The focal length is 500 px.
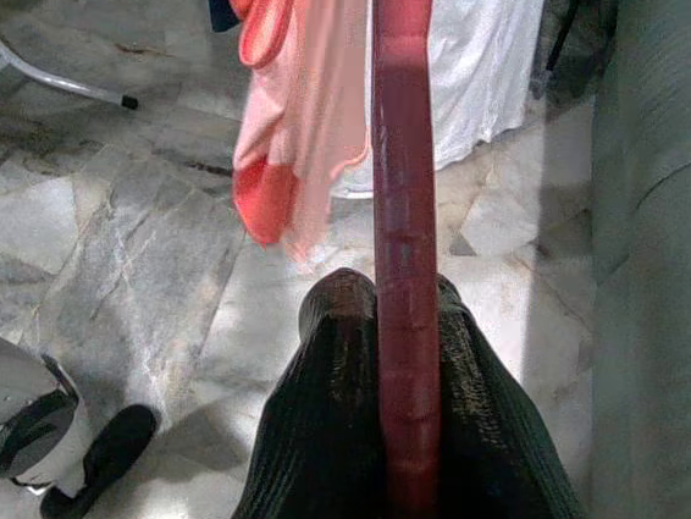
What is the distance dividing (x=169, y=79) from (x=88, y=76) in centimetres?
18.5

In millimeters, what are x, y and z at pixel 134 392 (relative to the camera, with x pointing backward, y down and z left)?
(-784, 212, 336)

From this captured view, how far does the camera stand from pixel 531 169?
104.6 cm

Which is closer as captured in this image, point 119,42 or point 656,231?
point 656,231

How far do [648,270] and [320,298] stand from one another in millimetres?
612

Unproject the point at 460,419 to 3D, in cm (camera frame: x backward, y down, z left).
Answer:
(-5.9, 1.9, -1.4)

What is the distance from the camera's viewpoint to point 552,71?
3.948 feet

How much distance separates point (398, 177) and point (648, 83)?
781 mm

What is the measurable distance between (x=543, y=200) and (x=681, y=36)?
0.386m

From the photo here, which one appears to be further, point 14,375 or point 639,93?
point 639,93

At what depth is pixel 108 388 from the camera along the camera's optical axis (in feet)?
2.574

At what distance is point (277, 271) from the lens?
0.898 m

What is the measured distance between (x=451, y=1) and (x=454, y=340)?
0.775 m

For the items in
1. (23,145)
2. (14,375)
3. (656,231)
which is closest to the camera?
(14,375)

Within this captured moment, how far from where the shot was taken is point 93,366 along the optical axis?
2.629ft

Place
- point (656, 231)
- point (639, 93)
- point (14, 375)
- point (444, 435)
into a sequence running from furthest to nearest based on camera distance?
point (639, 93)
point (656, 231)
point (14, 375)
point (444, 435)

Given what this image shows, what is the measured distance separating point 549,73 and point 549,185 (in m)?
0.340

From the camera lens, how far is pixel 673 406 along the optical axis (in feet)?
1.536

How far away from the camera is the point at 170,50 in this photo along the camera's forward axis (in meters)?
1.183

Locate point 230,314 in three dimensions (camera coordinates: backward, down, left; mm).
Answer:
(-855, 96, 200)

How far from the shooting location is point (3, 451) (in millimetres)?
407

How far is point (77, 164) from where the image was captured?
1.002 meters

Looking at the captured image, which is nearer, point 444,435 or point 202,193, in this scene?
point 444,435
